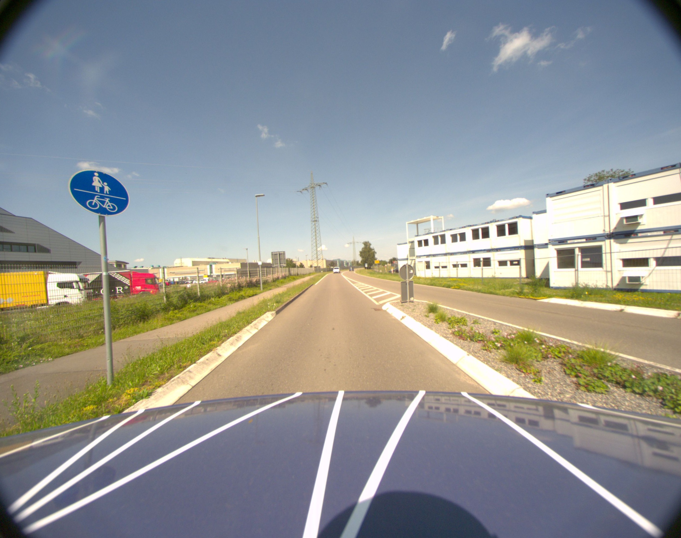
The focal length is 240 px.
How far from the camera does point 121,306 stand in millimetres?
8446

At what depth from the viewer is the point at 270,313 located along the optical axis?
8.34 metres

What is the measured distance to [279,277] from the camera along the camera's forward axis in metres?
30.6

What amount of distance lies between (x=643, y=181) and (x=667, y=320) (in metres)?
9.38

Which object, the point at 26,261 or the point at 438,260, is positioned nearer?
the point at 438,260

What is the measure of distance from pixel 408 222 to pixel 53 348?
121 feet

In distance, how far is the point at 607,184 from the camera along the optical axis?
39.2 ft

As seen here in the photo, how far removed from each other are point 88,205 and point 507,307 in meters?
11.0

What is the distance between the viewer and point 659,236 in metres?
10.7

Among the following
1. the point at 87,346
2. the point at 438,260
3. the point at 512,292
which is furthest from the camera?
the point at 438,260

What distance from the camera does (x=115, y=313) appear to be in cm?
800

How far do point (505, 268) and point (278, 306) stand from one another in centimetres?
2191

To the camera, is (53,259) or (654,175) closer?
(654,175)

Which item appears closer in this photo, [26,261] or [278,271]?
[278,271]

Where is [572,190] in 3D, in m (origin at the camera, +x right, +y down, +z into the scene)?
(12.61, -4.44, 13.08)

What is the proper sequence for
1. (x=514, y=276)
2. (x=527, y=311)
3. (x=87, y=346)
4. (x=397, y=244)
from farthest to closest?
(x=397, y=244) > (x=514, y=276) > (x=527, y=311) > (x=87, y=346)

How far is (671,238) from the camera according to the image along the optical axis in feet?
34.2

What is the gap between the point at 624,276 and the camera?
11501 millimetres

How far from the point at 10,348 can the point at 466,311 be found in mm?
11723

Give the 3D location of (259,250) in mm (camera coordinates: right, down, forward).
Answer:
(-6789, -1749, 19763)

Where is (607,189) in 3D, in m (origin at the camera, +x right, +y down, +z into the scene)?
(13.26, -4.09, 11.94)

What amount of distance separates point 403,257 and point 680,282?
105ft

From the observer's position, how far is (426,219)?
35.7 meters
